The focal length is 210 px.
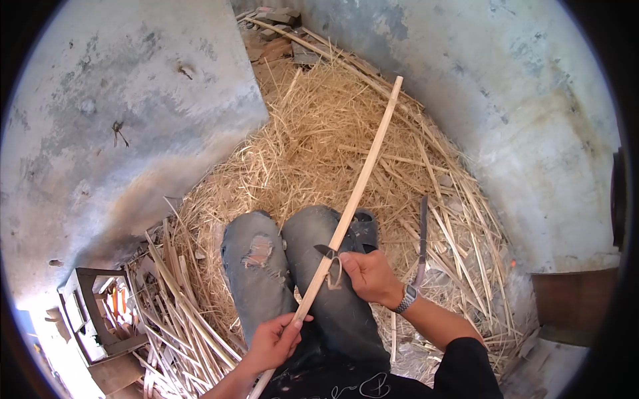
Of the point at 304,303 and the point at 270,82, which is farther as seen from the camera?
the point at 270,82

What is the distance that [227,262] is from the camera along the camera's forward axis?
337mm

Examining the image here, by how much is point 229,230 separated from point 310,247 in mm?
144

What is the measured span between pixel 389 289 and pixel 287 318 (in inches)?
7.11

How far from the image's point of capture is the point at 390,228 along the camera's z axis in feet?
2.58

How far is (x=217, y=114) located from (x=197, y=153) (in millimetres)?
186

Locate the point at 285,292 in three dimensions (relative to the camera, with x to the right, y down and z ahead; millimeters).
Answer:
(-49, 167, 343)

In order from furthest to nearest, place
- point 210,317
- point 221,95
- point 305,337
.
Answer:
point 210,317 > point 221,95 > point 305,337

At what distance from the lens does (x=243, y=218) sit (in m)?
0.35

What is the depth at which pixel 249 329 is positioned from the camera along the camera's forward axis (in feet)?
1.11

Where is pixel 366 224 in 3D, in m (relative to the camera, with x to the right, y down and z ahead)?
(0.201, 0.092, 0.751)

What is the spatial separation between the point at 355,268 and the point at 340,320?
0.12 m

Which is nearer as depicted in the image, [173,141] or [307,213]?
[307,213]

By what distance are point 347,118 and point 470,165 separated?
2.233ft

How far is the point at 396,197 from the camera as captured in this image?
0.79 metres

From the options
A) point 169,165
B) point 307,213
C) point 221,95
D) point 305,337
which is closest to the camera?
point 307,213

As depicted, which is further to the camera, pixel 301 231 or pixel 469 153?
pixel 469 153

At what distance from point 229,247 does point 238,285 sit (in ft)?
0.23

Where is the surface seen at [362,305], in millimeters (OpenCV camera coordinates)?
(97, 205, 355)

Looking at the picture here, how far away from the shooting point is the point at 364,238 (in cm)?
74.8

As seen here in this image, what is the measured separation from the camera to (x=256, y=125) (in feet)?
2.62

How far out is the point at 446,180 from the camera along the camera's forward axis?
803 millimetres

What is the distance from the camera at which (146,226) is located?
2.493 ft
